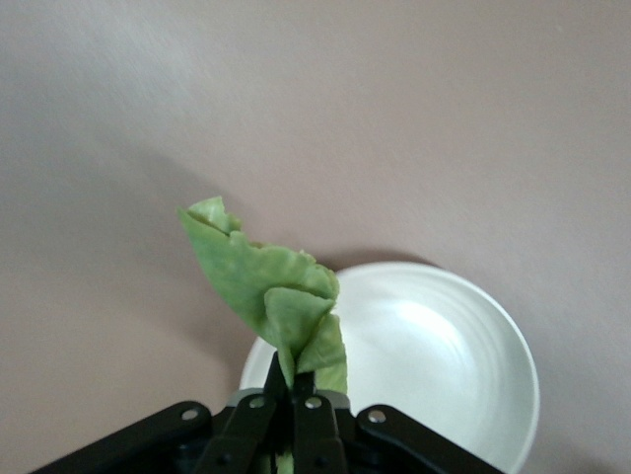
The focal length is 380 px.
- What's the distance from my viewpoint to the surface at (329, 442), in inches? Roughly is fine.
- 4 in, roughly.
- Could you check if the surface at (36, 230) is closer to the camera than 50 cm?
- yes
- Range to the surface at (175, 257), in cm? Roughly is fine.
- Roughly 26 cm from the viewpoint.
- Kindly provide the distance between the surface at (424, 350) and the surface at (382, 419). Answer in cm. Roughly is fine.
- Just about 16 cm.
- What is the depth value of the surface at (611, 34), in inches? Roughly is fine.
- Approximately 10 in.
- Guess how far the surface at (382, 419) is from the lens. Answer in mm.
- 109 mm or so.
